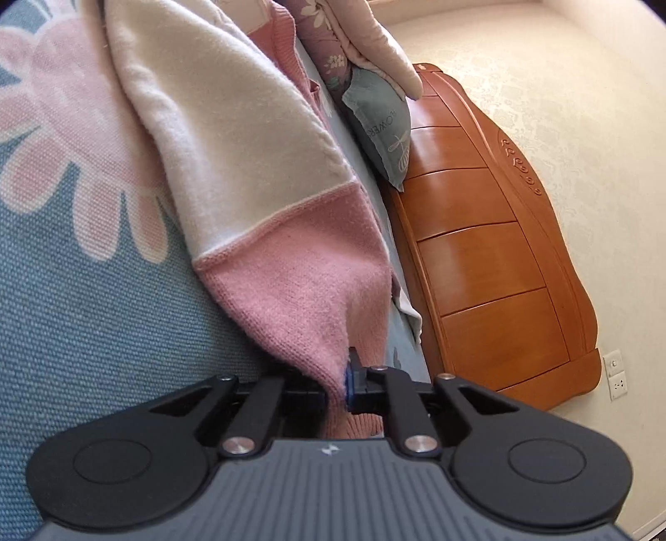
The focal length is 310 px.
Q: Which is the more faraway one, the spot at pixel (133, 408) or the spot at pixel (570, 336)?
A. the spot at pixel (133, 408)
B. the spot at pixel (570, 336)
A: B
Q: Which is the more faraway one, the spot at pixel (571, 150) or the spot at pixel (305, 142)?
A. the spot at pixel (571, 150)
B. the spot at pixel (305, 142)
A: A
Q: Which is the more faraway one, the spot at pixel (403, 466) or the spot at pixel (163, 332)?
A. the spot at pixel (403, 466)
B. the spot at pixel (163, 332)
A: B
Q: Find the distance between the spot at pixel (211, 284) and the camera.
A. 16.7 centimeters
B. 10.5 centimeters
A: B
